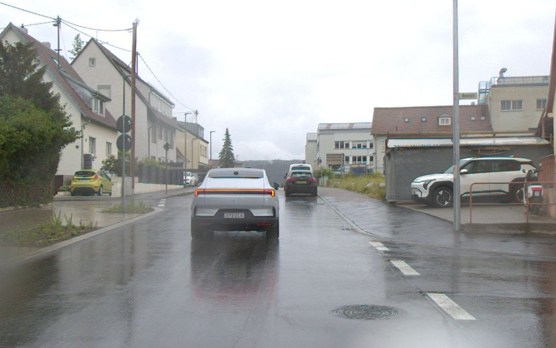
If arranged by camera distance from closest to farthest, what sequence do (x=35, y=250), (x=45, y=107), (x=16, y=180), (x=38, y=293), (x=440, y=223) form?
(x=35, y=250), (x=440, y=223), (x=38, y=293), (x=16, y=180), (x=45, y=107)

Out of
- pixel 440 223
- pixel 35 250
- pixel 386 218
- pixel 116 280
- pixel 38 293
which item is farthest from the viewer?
pixel 38 293

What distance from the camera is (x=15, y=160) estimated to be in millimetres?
22043

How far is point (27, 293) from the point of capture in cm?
2095

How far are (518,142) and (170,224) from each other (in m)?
16.2

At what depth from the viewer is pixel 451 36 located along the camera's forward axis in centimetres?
1549

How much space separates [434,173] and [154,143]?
44989mm

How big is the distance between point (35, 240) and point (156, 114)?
156 feet

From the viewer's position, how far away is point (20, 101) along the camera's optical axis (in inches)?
895

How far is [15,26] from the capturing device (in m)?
42.4

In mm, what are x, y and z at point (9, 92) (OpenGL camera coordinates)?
(-9329, 2698, -23588)

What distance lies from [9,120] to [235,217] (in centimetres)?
1034

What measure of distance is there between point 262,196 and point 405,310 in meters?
7.34

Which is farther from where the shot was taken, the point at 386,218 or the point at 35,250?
the point at 386,218

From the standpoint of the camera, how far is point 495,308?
7.42 meters

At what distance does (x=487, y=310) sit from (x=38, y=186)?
2030 centimetres

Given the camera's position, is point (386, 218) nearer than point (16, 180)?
Yes

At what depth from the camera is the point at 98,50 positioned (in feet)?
199

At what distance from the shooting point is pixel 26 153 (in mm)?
22134

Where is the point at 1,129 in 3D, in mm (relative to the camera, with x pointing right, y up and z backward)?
(-7400, 1145, -18218)

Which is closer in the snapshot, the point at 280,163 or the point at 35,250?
the point at 35,250

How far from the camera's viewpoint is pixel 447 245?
1318 cm

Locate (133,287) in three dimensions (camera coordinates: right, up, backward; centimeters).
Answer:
(-185, -138, -863)
